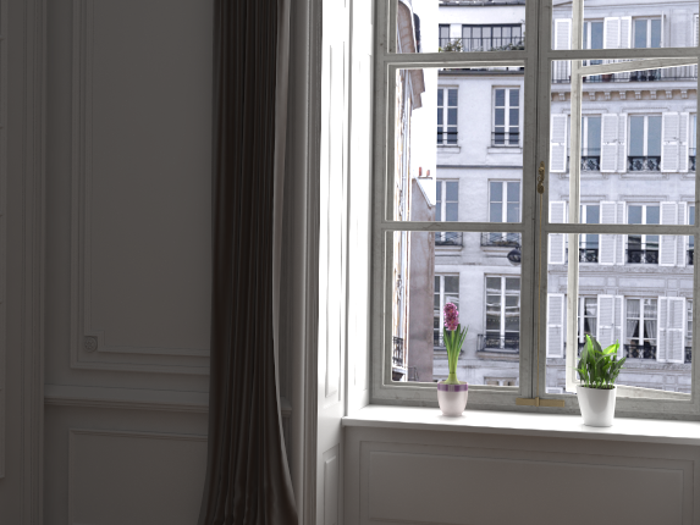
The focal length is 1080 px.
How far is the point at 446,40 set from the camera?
24.5 feet

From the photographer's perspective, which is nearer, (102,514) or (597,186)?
(102,514)

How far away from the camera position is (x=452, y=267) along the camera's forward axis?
7.52m

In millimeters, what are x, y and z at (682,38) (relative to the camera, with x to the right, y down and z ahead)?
(2224, -1503, 7082)

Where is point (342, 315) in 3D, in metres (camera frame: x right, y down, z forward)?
(-0.03, 0.22, 4.44)

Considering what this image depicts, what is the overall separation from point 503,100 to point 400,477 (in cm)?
371

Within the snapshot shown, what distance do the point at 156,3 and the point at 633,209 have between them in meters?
4.01

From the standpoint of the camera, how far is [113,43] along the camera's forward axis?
4.37 m

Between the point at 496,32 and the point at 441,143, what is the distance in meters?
0.86

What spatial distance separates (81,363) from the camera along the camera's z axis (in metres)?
4.44

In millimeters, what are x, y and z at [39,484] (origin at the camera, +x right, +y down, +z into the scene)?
(-1224, 878, 4390)

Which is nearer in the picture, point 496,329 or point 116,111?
point 116,111

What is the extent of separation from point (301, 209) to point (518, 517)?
150 cm

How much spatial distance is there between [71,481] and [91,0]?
1.93 metres

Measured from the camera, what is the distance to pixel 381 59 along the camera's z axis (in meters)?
4.73

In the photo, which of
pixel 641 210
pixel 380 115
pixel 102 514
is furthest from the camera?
pixel 641 210

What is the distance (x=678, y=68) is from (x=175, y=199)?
4147 millimetres

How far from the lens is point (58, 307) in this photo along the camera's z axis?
447 centimetres

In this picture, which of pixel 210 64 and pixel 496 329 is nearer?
pixel 210 64

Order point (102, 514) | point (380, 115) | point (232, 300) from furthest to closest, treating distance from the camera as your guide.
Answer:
point (380, 115) > point (102, 514) > point (232, 300)

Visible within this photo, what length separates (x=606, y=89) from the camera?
23.8ft

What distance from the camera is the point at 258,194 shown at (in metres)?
4.13

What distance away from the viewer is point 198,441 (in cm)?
430
